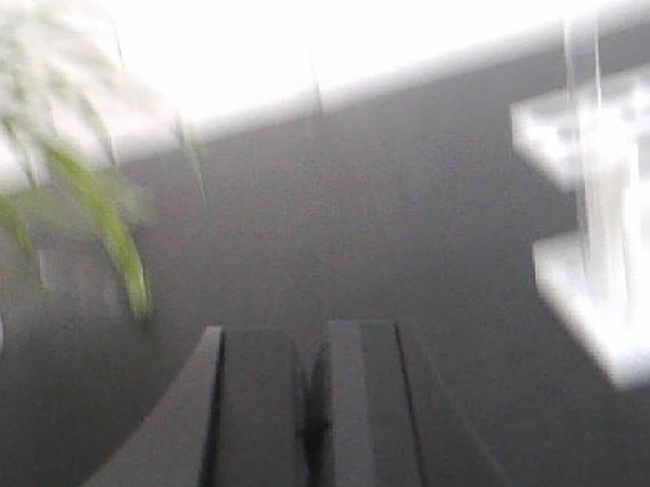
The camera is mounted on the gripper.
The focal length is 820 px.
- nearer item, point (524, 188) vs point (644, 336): point (644, 336)
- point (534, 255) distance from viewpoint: 19.3 in
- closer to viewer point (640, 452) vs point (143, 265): point (640, 452)
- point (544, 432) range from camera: 14.3 in
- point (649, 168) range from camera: 16.2 in
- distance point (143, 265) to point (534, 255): 10.8 in
